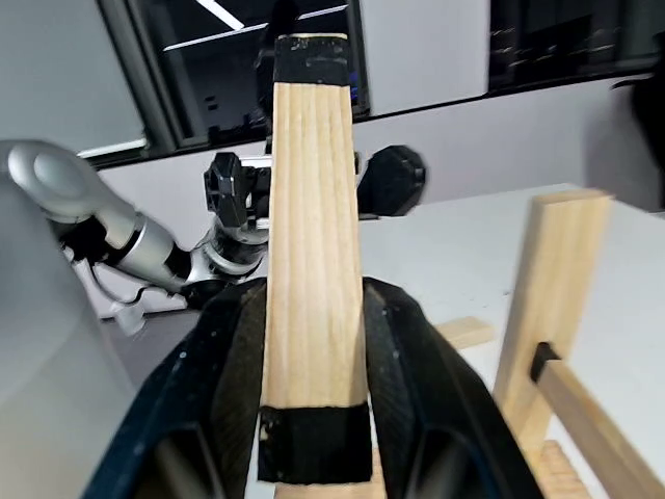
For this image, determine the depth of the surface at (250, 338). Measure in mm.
Approx. 77 mm
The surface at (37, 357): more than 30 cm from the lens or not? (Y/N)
N
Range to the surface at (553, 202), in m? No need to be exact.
Approx. 0.17 m
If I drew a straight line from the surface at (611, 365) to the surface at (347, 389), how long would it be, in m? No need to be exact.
Approx. 0.38 m
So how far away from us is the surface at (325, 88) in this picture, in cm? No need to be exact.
Approx. 12 cm
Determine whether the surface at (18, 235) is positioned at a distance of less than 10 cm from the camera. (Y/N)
N
